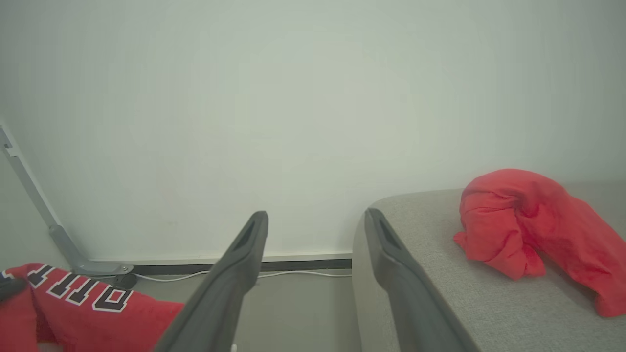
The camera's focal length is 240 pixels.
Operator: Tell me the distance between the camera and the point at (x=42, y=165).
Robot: 68.0 cm
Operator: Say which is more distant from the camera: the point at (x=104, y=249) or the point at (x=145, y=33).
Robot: the point at (x=104, y=249)
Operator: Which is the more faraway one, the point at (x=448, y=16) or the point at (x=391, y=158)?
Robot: the point at (x=391, y=158)
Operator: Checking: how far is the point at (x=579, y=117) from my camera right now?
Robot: 57.3 cm
